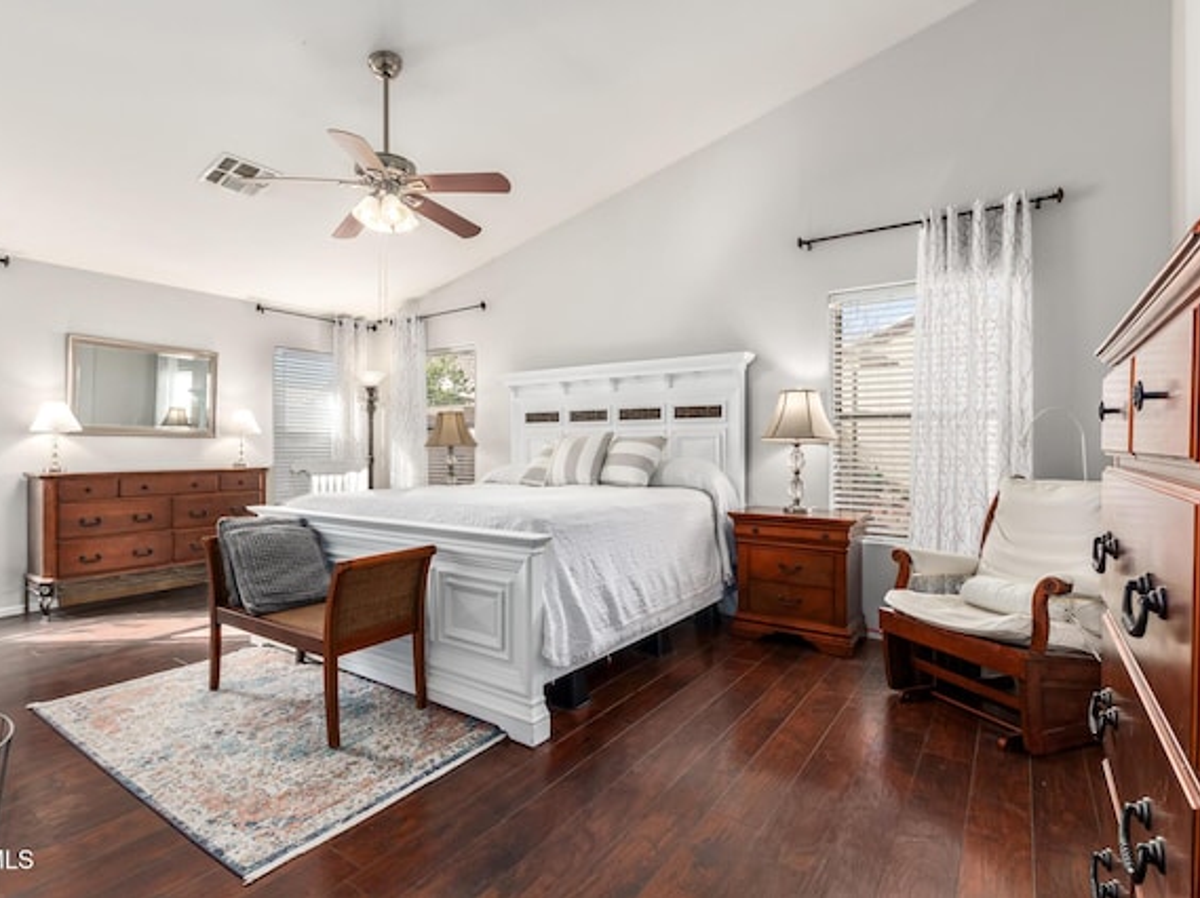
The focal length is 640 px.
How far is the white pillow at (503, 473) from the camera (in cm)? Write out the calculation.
Opposite edges: (476, 483), (530, 465)
Physical size ≈ 42.1 cm
Size in pixels = √((530 − 476)² + (483 − 465)²) = 57 px
Distance from the camera = focal length × physical size ÷ size in pixels = 640 × 42.1 ÷ 57 = 472.7 cm
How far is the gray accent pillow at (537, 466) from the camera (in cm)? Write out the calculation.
Opposite edges: (545, 445), (539, 486)
Physical size ≈ 29.3 cm
Size in pixels = √((545 − 539)² + (486 − 445)²) = 41 px
Distance from the camera = focal length × physical size ÷ size in pixels = 640 × 29.3 ÷ 41 = 457.4 cm
